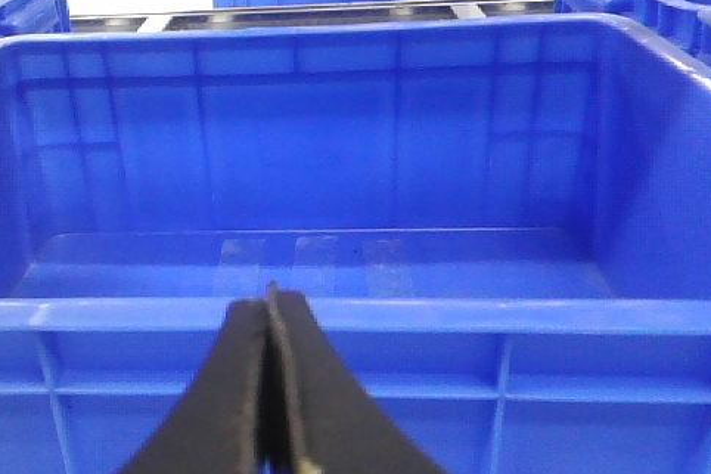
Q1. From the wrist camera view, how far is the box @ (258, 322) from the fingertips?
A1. 17 mm.

